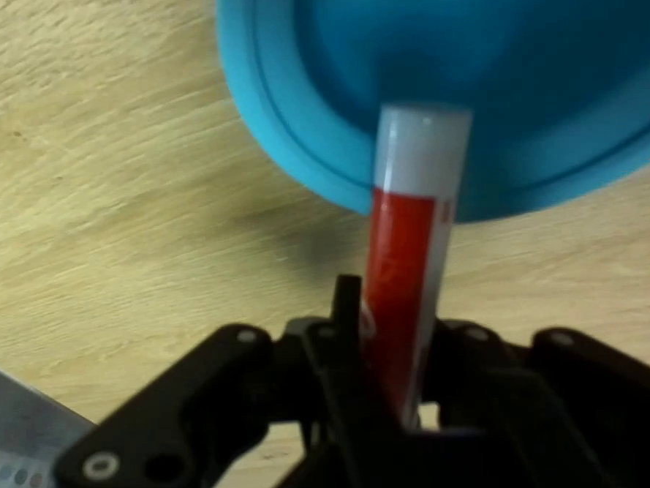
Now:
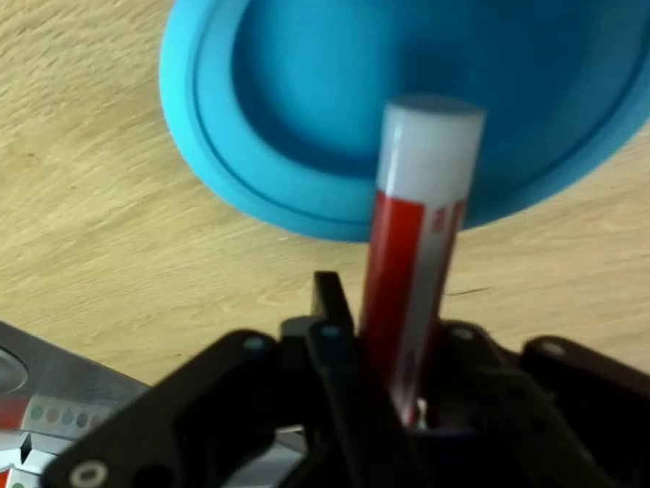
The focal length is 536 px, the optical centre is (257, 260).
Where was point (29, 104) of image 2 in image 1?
[25, 71]
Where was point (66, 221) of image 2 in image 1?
[45, 219]
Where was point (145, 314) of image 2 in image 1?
[116, 342]
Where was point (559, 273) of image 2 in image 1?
[563, 322]
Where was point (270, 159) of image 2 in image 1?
[315, 107]
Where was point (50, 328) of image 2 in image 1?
[6, 354]
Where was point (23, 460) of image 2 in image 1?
out of view
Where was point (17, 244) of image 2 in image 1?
out of view
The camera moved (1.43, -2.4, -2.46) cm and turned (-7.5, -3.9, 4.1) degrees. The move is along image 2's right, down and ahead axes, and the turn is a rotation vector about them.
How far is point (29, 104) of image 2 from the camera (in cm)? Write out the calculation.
Same point in image 1: (25, 71)
Lens distortion: small
With the camera's turn undone = (25, 71) rotated by (7.5, 3.9, -4.1) degrees = (40, 11)
Disparity in y = 11 - 104 = -93 px
Pixels from centre = 11 - 260 = -249 px
Depth = (focal length * move down - pixels from centre * move ahead) / disparity = (536 * (-2.4) - (-249) * (-2.46)) / (-93) = (-1286.4 - 612.54) / (-93) = -1898.94 / (-93) = 20.4 cm
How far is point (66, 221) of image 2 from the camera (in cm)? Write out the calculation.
Same point in image 1: (45, 219)
Lens distortion: small
With the camera's turn undone = (45, 219) rotated by (7.5, 3.9, -4.1) degrees = (78, 163)
Disparity in y = 163 - 221 = -58 px
Pixels from centre = 163 - 260 = -97 px
Depth = (focal length * move down - pixels from centre * move ahead) / disparity = (536 * (-2.4) - (-97) * (-2.46)) / (-58) = (-1286.4 - 238.62) / (-58) = -1525.02 / (-58) = 26.3 cm
